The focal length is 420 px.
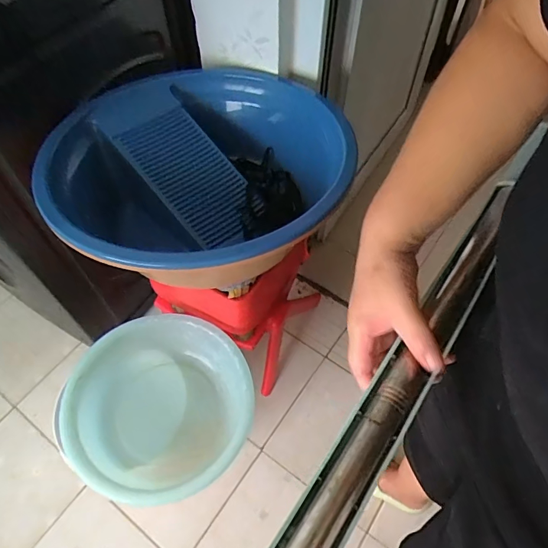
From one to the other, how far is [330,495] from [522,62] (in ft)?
1.099

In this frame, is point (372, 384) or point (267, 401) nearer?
point (372, 384)

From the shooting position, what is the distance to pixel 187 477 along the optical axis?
2.480 ft

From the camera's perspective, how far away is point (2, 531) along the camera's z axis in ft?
3.250

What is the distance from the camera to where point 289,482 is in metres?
1.046

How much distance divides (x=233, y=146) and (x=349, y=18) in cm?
33.2

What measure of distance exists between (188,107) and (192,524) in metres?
0.938

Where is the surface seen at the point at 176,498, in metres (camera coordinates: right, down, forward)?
(-0.154, 0.354, 0.666)

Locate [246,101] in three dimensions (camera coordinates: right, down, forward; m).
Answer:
(-0.054, -0.338, 0.827)

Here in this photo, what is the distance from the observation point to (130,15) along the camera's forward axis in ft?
2.862

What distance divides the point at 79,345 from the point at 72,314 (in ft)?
0.840

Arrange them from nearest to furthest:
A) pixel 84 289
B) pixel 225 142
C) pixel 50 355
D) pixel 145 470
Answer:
pixel 145 470, pixel 225 142, pixel 84 289, pixel 50 355

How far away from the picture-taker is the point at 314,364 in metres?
1.207

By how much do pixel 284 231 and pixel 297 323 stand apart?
0.782m

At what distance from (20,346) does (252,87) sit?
1.013 m

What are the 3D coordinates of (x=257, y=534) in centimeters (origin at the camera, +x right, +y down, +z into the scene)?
(-3.8, 61.1, 98.9)

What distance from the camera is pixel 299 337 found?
126.3cm

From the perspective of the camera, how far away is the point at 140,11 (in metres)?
0.865

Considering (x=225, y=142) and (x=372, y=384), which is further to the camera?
(x=225, y=142)

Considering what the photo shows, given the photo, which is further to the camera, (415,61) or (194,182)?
(415,61)

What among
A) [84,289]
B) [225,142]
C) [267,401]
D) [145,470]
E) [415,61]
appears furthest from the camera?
[415,61]

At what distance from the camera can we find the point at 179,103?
2.623 ft

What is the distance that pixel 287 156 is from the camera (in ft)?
2.832
